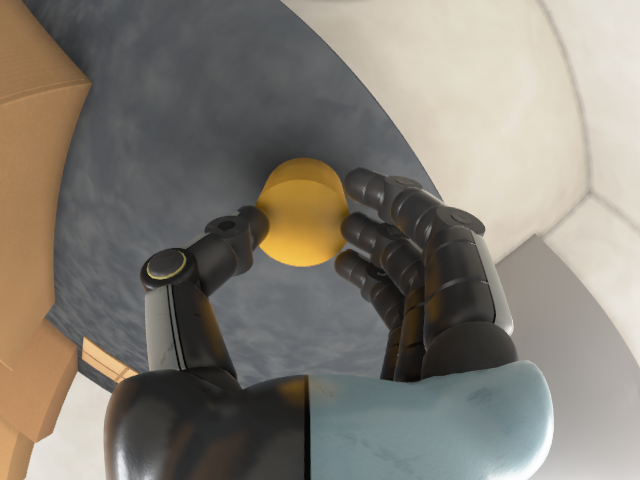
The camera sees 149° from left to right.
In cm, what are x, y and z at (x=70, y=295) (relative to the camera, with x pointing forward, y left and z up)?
(30.6, 51.5, -11.4)

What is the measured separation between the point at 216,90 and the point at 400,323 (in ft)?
0.691

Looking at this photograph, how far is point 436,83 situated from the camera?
0.745 m

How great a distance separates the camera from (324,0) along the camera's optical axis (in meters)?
0.573

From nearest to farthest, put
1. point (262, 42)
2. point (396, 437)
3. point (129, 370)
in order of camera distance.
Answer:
point (396, 437) < point (262, 42) < point (129, 370)

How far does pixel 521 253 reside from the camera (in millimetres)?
1160

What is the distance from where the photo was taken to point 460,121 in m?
0.825

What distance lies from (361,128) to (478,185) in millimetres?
1099

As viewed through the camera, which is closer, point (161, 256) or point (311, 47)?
point (161, 256)

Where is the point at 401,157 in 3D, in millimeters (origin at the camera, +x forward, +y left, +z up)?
(195, -70, 71)

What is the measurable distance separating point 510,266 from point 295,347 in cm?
146.1

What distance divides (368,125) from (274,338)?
0.304 m

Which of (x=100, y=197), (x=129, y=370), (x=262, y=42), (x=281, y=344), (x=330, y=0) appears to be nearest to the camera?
(x=262, y=42)

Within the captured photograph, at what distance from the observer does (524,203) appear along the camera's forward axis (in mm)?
1033

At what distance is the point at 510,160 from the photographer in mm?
904

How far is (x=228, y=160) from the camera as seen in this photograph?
0.635 ft

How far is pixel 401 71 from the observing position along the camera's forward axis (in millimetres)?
729

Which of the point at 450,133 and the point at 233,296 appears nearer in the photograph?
the point at 233,296

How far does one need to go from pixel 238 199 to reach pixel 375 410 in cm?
21.4

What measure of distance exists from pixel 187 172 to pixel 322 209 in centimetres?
13.5

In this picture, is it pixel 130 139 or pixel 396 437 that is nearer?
pixel 396 437

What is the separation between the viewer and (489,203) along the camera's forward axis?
3.408 feet

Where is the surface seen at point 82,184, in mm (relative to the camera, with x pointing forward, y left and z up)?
(190, 286, 67)
